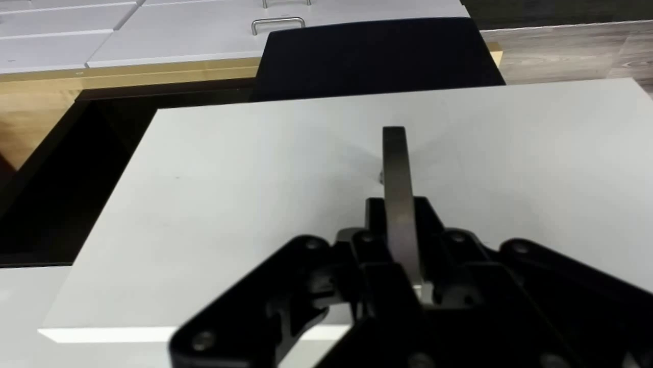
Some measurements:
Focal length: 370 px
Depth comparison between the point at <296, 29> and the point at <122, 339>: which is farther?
point at <296, 29>

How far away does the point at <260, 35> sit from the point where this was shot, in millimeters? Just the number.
758

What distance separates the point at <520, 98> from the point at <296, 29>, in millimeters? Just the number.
466

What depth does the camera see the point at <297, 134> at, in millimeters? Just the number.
243

